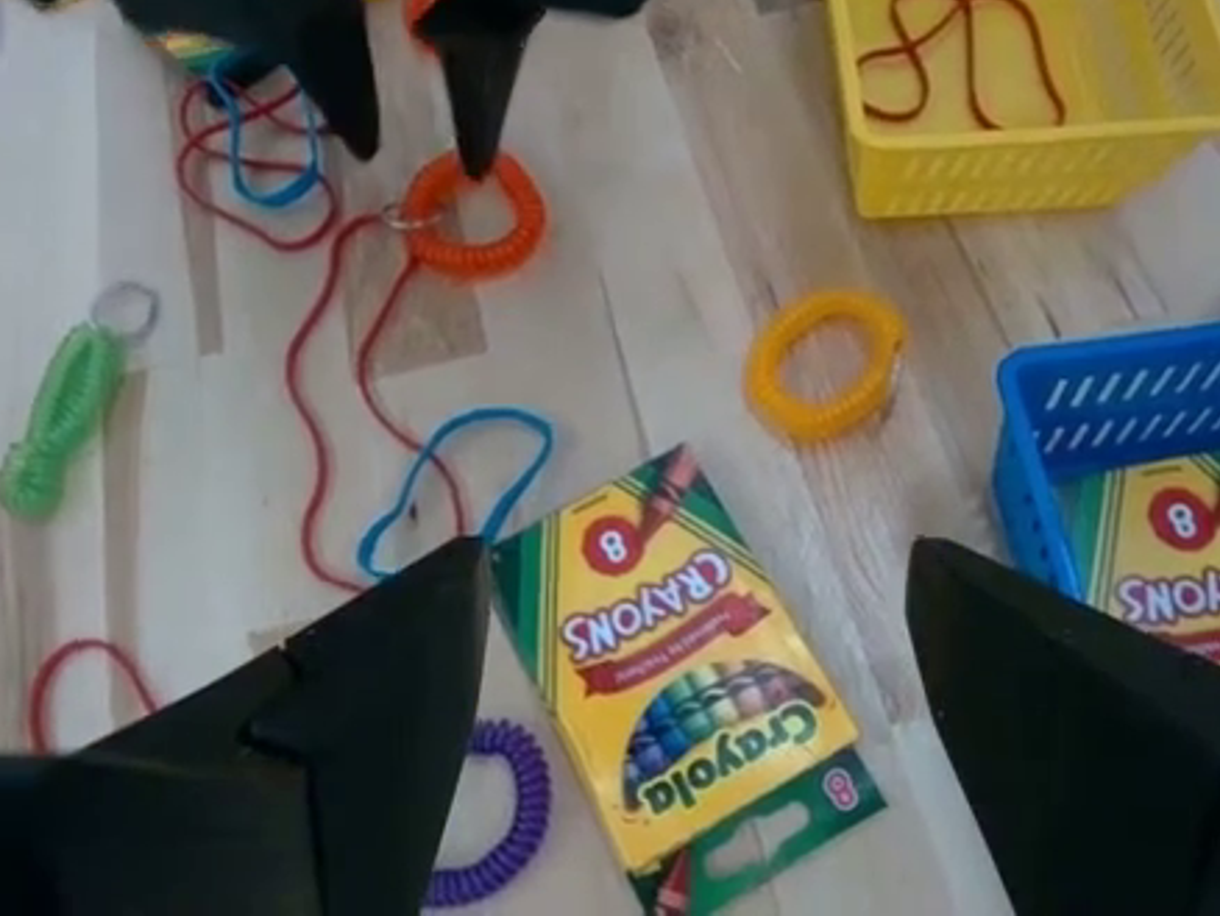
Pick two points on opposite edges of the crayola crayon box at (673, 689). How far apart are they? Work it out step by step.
Physical span ≈ 7.0 cm
Endpoints: (567, 746), (791, 627)
Span in pixels = √((791 − 567)² + (746 − 627)²) = 254 px
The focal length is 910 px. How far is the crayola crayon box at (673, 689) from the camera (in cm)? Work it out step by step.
Distance from the camera = focal length × physical span ÷ span in pixels = 910 × 7.0 ÷ 254 = 25.1 cm
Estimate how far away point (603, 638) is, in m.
0.255
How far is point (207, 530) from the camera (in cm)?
29.0
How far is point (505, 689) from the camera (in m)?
0.263
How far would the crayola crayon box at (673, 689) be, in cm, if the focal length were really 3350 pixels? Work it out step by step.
Distance from the camera = focal length × physical span ÷ span in pixels = 3350 × 7.0 ÷ 254 = 92.3 cm
